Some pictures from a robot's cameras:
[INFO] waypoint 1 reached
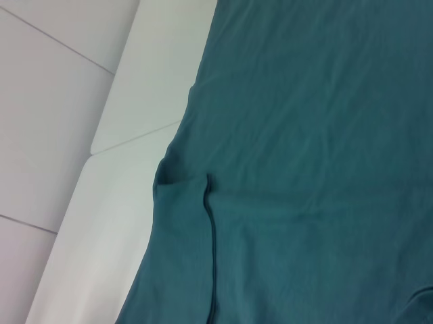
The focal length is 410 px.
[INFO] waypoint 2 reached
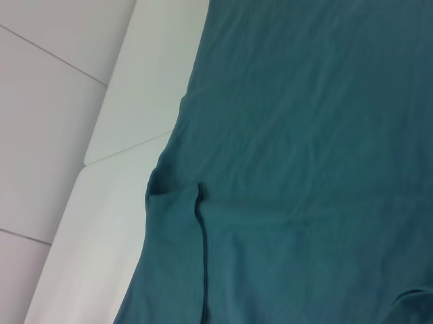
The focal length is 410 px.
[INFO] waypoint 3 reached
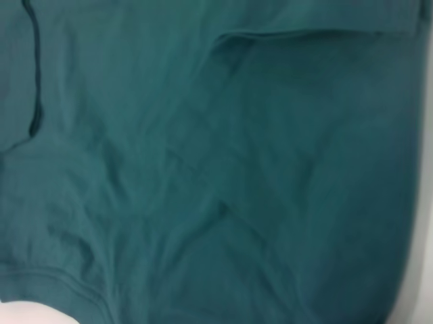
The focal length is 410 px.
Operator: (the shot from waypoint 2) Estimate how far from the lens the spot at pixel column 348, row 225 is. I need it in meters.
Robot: Maybe 0.321 metres.
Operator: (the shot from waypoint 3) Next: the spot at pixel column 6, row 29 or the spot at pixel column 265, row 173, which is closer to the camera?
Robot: The spot at pixel column 265, row 173, by the look of it.
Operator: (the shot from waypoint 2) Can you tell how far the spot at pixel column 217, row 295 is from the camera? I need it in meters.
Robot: Around 0.401 metres.
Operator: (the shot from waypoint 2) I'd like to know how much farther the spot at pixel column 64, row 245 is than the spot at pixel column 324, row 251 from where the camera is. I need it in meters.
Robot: Something like 0.436 metres.
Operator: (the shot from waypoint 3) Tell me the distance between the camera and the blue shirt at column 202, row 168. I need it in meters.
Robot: The depth is 0.258 metres.
